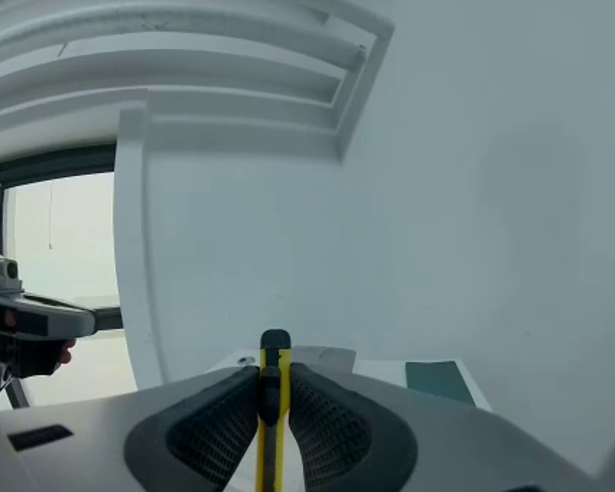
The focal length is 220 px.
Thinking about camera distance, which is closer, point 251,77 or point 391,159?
point 391,159

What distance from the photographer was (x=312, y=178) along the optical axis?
3.391ft

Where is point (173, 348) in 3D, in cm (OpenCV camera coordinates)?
(-51.1, 39.8, 69.5)

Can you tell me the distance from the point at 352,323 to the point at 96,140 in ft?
5.296

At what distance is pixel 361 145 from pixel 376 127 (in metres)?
0.110

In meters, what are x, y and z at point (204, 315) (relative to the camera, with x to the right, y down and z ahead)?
(-0.400, 0.271, 0.764)

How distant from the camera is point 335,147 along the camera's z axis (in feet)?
3.660

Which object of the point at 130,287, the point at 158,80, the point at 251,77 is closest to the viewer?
the point at 130,287

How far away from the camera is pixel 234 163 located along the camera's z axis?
2.830 feet

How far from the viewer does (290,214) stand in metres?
0.965

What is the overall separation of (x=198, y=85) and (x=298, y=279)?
1.009m

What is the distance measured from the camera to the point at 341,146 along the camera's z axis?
3.604 feet

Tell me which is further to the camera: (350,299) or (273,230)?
(350,299)

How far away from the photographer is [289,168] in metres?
0.981

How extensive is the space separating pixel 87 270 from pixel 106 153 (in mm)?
601

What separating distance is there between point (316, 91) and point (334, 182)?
0.533 meters

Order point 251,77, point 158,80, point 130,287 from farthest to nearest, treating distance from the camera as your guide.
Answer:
point 251,77, point 158,80, point 130,287

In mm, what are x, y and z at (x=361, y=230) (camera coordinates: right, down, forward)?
(254, -75, 1019)

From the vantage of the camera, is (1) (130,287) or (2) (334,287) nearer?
(1) (130,287)

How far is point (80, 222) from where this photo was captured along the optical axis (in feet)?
2.425

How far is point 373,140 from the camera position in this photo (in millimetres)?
897

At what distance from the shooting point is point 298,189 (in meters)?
0.991

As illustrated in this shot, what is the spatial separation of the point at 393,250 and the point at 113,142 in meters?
1.419
